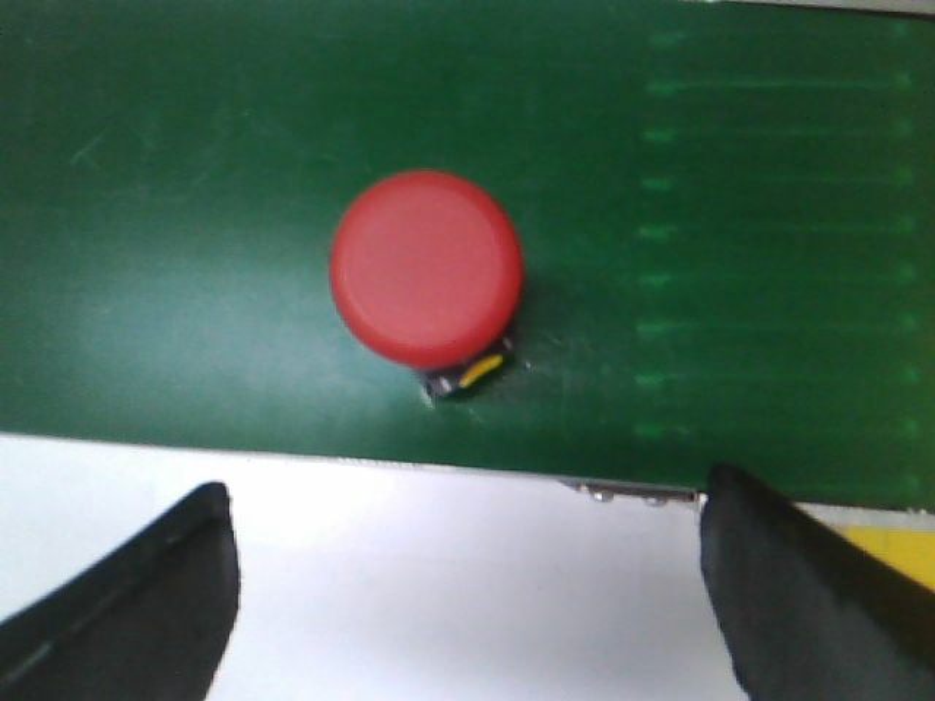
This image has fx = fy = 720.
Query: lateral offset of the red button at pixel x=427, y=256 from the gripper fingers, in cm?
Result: left: 1.0
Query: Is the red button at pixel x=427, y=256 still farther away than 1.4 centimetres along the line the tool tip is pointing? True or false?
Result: true
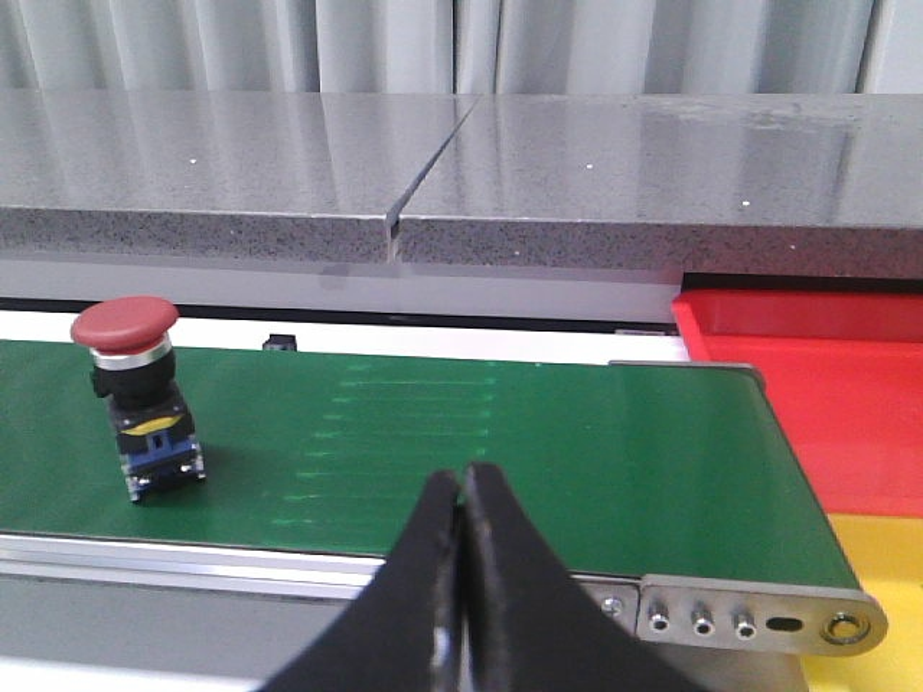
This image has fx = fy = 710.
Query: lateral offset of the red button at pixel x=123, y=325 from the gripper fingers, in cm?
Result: left: 12.9
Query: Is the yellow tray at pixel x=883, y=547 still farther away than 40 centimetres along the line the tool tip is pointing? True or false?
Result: false
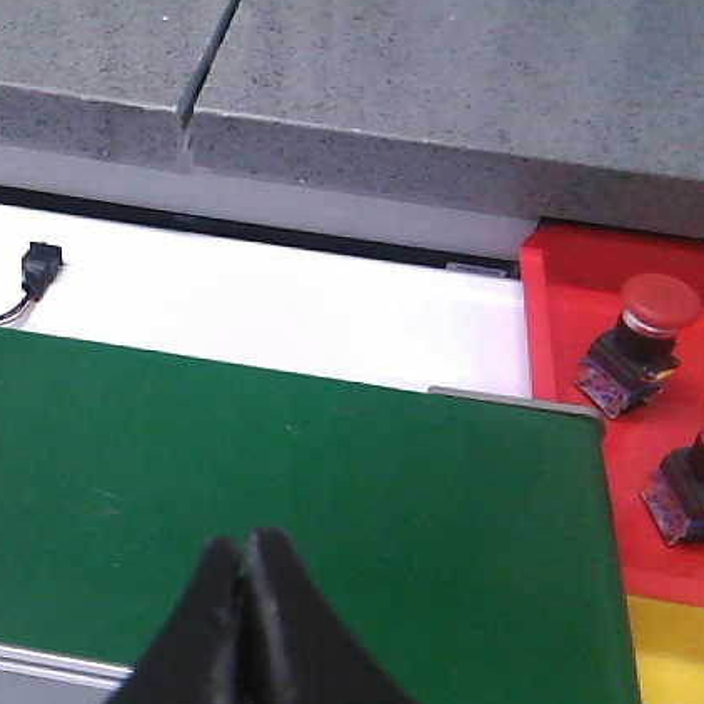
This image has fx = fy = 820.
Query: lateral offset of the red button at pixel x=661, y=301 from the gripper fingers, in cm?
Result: right: 20.2
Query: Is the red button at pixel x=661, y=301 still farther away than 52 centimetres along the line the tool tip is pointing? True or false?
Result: false
